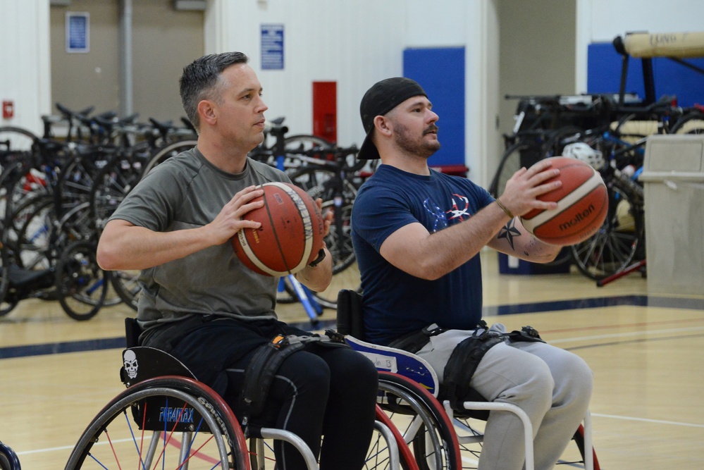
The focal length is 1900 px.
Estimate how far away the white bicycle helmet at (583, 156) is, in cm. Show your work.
Edge pixels: (564, 147), (604, 163)
Physical size ≈ 34.7 cm
Size in the image = sqrt((604 - 564)^2 + (163 - 147)^2) = 43 px
Distance = focal length * physical size / size in the image = 1900 * 34.7 / 43 = 1533.3 cm
